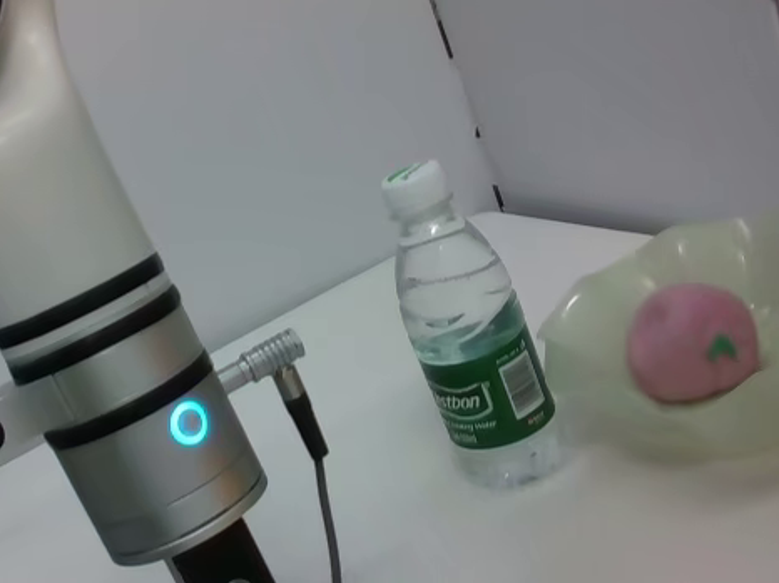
Q1. Wider than 0.03 metres? I mean the bottle. True or false?
A1. true

Q2. Let me know the depth of the bottle. In m, please. Just the number.
A2. 0.507

Q3. Compute the real length of the bottle. In m, please. Just the number.
A3. 0.179

